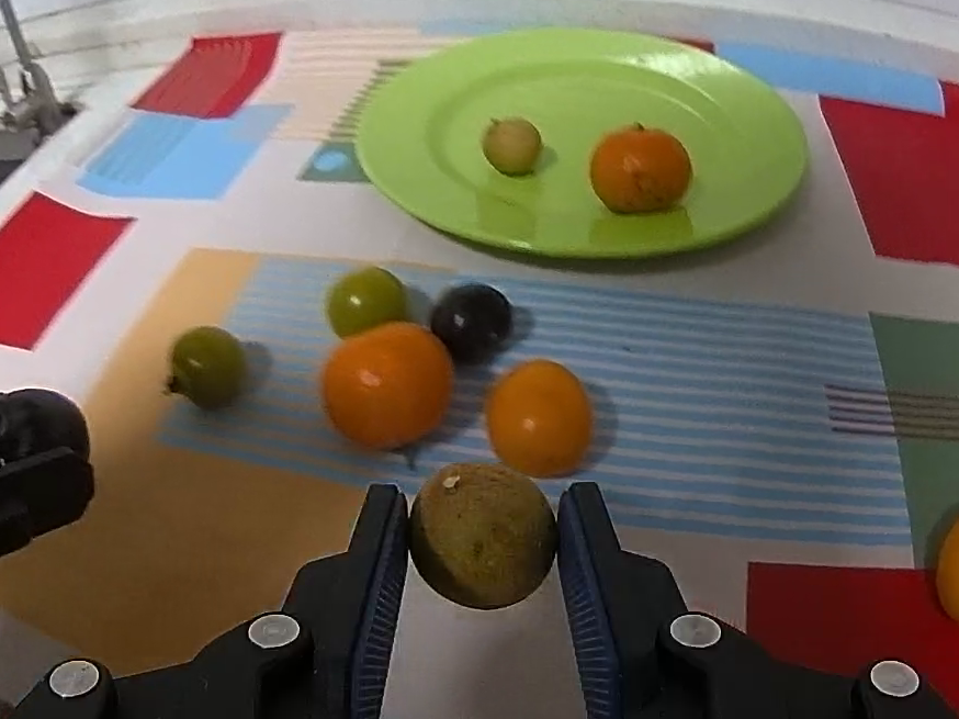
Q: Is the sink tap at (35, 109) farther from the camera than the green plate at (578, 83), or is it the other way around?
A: the sink tap
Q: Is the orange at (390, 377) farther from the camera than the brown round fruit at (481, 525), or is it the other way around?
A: the orange
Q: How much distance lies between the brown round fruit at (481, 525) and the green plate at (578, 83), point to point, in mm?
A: 308mm
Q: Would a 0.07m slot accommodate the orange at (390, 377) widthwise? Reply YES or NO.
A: YES
